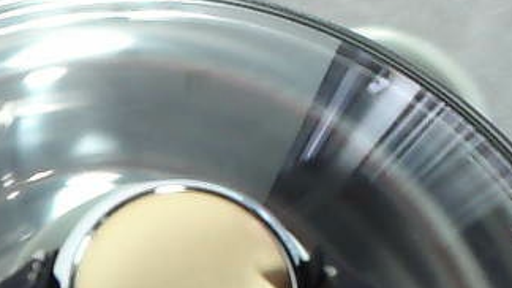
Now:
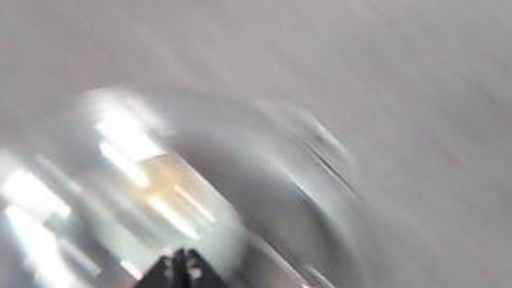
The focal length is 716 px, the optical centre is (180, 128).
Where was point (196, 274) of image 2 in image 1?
on the gripper
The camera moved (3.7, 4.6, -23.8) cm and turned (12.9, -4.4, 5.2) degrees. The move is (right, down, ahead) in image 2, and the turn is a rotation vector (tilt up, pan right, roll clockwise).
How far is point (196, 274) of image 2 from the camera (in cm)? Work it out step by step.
Match in image 1: it moves with the camera, so can't triangulate
Depth ≈ 11.9 cm
